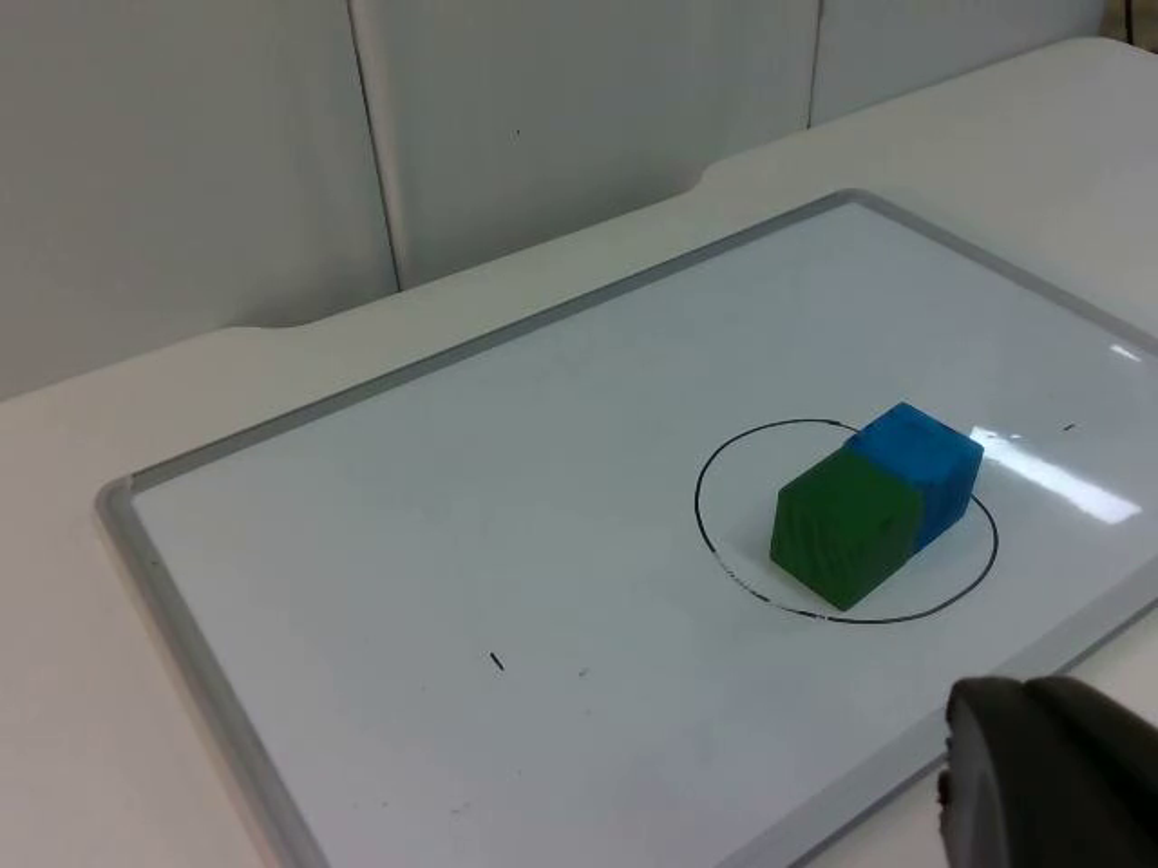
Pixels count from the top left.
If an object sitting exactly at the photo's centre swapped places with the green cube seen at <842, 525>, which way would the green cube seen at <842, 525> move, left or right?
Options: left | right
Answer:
left
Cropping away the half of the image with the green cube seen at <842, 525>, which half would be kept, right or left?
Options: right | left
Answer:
left
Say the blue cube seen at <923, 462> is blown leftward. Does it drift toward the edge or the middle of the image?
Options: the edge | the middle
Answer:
the middle
